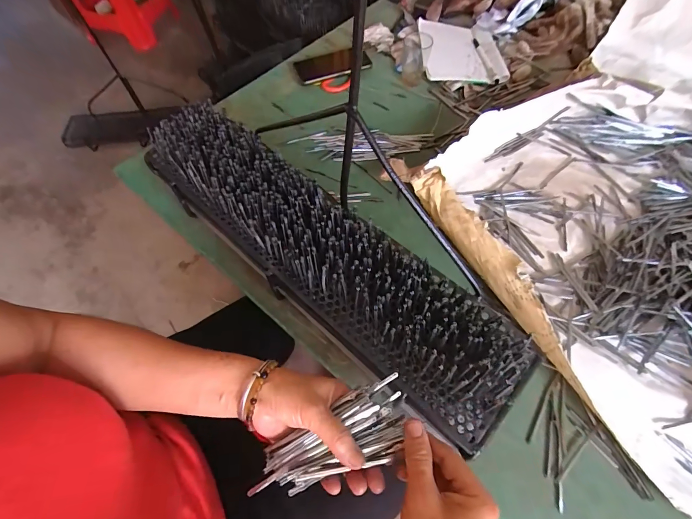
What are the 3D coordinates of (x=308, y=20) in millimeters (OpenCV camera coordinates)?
(-118, -729, 1083)

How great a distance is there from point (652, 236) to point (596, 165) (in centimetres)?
16.8

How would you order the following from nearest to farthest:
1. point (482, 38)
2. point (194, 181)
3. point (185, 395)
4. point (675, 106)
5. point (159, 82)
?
point (185, 395) → point (194, 181) → point (675, 106) → point (482, 38) → point (159, 82)

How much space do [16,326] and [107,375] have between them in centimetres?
7.9

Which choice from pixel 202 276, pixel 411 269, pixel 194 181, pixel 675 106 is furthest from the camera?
pixel 202 276

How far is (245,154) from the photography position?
0.48 m

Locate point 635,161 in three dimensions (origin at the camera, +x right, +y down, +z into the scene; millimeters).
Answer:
(523, -176, 636)

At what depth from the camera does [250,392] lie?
29.7 cm

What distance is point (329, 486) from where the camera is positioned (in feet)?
0.91

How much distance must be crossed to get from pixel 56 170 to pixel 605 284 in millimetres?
2052

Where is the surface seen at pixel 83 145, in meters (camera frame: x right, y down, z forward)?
(-1.232, -0.527, 1.611)

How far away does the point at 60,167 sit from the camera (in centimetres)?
158.2

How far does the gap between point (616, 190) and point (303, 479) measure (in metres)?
0.68

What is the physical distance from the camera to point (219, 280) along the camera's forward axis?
3.886 ft

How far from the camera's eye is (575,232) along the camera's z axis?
566mm

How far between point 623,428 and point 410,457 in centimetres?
31.3

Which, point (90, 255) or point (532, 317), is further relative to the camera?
point (90, 255)

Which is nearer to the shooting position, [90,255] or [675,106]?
[675,106]

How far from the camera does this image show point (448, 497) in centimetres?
25.2

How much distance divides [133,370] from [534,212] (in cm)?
61.1

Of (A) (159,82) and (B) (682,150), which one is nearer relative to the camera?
(B) (682,150)

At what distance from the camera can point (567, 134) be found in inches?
26.61

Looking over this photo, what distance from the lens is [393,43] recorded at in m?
0.81
